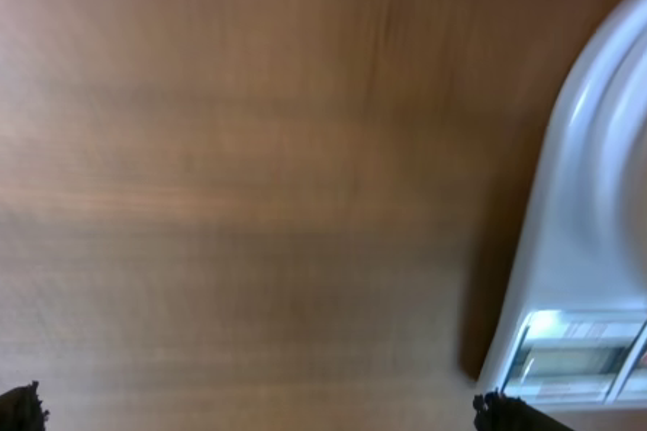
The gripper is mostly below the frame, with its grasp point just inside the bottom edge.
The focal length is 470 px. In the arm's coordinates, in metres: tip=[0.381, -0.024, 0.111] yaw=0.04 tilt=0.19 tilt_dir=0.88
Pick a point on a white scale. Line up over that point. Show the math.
White scale: at (592, 350)
Spot straight below the gripper: (236, 239)
Gap right in the image ≈ 0.178 m
Gap up in the image ≈ -0.059 m
Image right, in the arm's axes = (cos(yaw), sin(yaw)) = (cos(0.04), sin(0.04)) = (0.999, 0.040)
Image up, in the arm's axes = (-sin(yaw), cos(yaw)) = (-0.040, 0.999)
Move = gap right × image right + gap up × image up = 0.178 × (0.999, 0.040) + (-0.059) × (-0.040, 0.999) = (0.180, -0.052) m
Target = tip + move = (0.381, -0.024) + (0.180, -0.052) = (0.561, -0.076) m
Length of the move = √(0.180² + (-0.052)²) = 0.187 m
Lined up already (within 0.02 m)? 0.187 ≥ 0.02, so no
